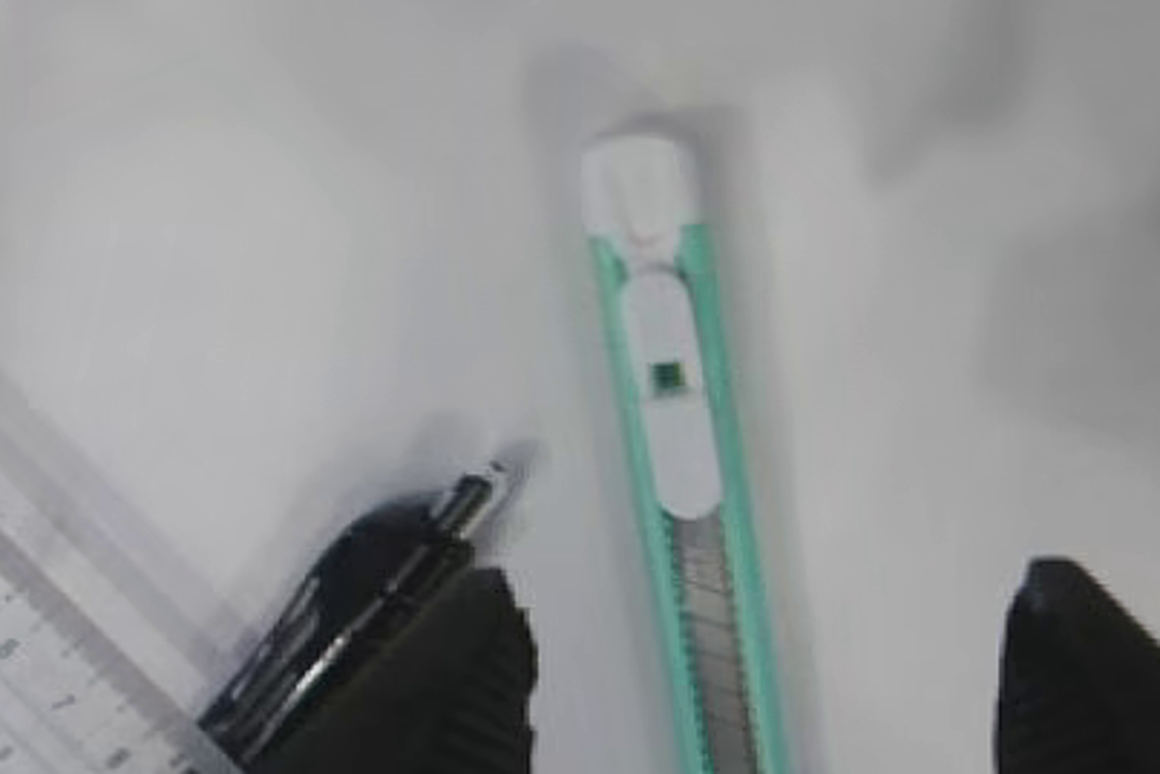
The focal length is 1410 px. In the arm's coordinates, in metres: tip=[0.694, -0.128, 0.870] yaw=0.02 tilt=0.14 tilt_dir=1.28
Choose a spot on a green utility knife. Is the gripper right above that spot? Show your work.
Green utility knife: pixel (654, 260)
Where the gripper would land: (727, 355)
Error right in the picture ≈ -0.010 m
Error up in the picture ≈ 0.013 m
Picture right, in the arm's axes = (cos(yaw), sin(yaw)) = (cos(0.02), sin(0.02)) = (1.000, 0.020)
Picture up, in the arm's axes = (-sin(yaw), cos(yaw)) = (-0.020, 1.000)
Move = error right * picture right + error up * picture up = -0.010 * (1.000, 0.020) + 0.013 * (-0.020, 1.000) = (-0.010, 0.013) m
Target = tip + move = (0.694, -0.128) + (-0.010, 0.013) = (0.684, -0.115) m
Length of the move = sqrt((-0.010)^2 + 0.013^2) = 0.016 m
Lined up (within 0.02 m)? 0.016 < 0.02, so yes
